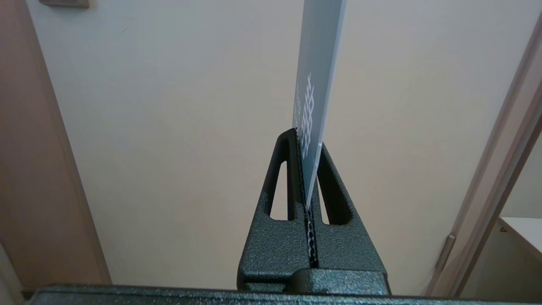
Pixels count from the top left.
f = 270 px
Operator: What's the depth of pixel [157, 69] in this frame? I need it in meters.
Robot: 0.511
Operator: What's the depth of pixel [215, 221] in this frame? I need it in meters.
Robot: 0.663
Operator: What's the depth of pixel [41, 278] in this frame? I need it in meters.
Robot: 0.815
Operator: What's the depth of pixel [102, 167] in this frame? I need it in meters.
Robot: 0.598
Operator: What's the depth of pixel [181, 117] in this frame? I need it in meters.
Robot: 0.550
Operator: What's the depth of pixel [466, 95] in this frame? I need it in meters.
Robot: 0.535
